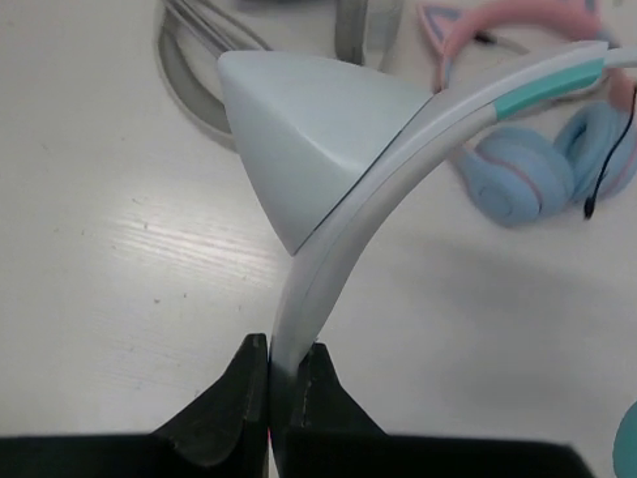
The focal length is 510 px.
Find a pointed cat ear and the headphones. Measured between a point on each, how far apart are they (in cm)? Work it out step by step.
Pointed cat ear: at (437, 18), depth ≈ 45.2 cm
Headphones: at (522, 176), depth ≈ 41.1 cm
Gap in the image plane ≈ 16.0 cm
Depth gap = 45.2 − 41.1 = 4.1 cm
Straight-line distance = √(gap in the image plane² + depth gap²) = √(16.0² + 4.1²) = 16.5 cm
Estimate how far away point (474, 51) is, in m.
0.479
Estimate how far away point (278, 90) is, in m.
0.118
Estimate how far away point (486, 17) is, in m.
0.457
